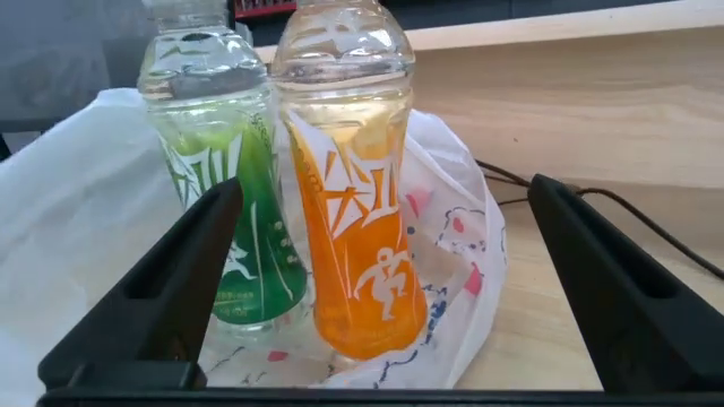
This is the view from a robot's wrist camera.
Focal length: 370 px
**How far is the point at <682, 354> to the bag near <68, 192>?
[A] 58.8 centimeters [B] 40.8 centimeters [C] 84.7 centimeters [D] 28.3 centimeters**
[D] 28.3 centimeters

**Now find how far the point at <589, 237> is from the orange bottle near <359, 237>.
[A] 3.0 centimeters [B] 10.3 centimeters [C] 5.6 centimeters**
[B] 10.3 centimeters

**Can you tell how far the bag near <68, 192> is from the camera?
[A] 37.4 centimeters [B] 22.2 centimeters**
[B] 22.2 centimeters

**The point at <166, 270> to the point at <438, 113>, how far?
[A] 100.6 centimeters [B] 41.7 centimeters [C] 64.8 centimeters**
[B] 41.7 centimeters

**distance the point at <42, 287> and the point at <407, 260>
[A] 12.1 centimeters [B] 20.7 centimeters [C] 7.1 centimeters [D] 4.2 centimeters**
[B] 20.7 centimeters

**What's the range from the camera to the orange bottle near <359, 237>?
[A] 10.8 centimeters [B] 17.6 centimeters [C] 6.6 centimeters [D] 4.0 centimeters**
[B] 17.6 centimeters

